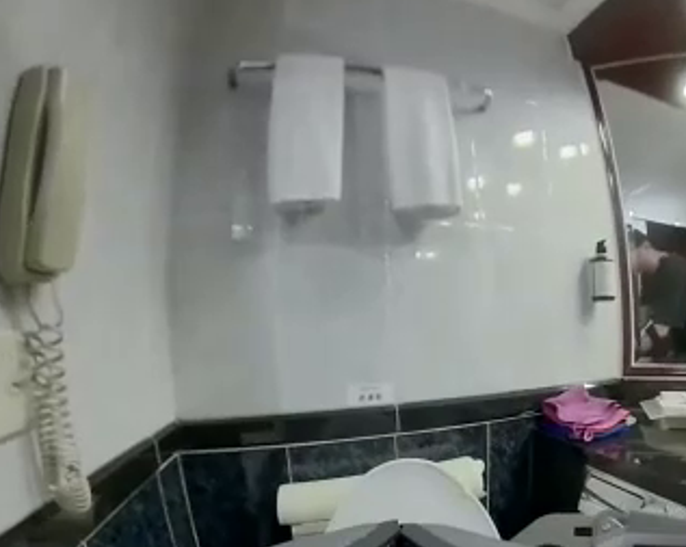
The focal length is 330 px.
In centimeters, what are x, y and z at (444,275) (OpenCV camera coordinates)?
(22.4, 0.0, 71.2)

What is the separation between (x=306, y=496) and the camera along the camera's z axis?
0.53 meters

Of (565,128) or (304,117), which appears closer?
(304,117)

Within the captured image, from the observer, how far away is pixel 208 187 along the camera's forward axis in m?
0.70

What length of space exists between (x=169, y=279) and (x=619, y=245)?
1.17 meters

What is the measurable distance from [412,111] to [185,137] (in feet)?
1.61

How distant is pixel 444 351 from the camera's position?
0.68 m

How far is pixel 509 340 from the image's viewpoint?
0.70 meters

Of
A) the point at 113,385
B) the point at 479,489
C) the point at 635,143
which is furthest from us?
the point at 635,143

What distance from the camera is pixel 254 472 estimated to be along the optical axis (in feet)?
1.94

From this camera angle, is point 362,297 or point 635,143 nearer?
point 362,297

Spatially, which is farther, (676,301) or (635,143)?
(635,143)

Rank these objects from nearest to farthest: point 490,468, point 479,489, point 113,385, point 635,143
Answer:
point 113,385
point 479,489
point 490,468
point 635,143

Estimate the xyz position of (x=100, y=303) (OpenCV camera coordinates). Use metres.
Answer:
(-0.340, 0.025, 0.422)

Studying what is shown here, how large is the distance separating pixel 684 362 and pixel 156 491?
132.5 cm

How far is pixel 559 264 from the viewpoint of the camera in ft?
2.47

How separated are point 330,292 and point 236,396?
28.3 cm

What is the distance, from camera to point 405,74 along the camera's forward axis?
0.72 metres

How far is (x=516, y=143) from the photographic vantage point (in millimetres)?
809

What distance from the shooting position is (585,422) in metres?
0.54

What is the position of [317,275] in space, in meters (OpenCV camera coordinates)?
(-0.053, 0.004, 0.684)

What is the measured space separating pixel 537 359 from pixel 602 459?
29.9 centimetres

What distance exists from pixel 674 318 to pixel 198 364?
49.41 inches
